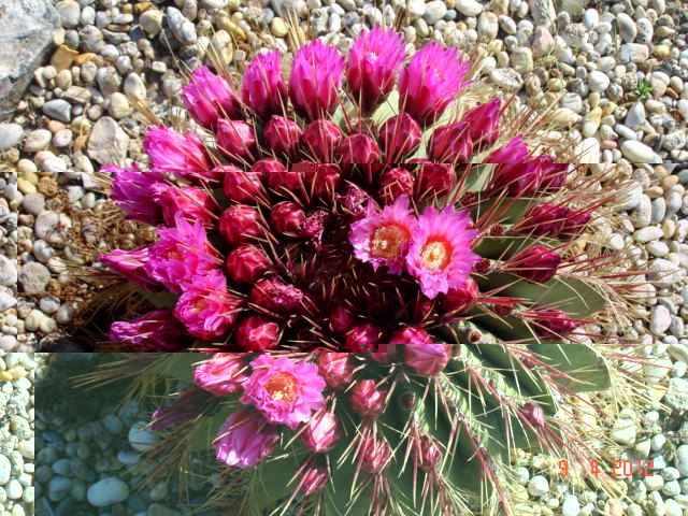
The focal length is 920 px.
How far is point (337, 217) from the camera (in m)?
0.535
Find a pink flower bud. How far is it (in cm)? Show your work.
Pixel: (374, 66)
Opposite edges: (361, 111), (386, 30)
Size in the image = √((386 - 361)² + (111 - 30)²) = 85 px
Physical size ≈ 5.6 cm
Depth = focal length · physical size / size in the image = 920 · 5.6 / 85 = 60.6 cm
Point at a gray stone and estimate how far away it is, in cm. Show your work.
Pixel: (108, 142)
Opposite edges: (104, 116), (110, 162)
Size in the image = √((110 - 104)² + (162 - 116)²) = 46 px
Physical size ≈ 4.2 cm
Depth = focal length · physical size / size in the image = 920 · 4.2 / 46 = 84.0 cm
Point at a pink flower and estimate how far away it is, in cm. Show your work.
Pixel: (441, 251)
Opposite edges: (433, 298), (449, 205)
Size in the image = √((449 - 433)² + (298 - 205)²) = 94 px
Physical size ≈ 5.1 cm
Depth = focal length · physical size / size in the image = 920 · 5.1 / 94 = 49.9 cm
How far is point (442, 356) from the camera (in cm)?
47.0
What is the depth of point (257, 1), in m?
0.860
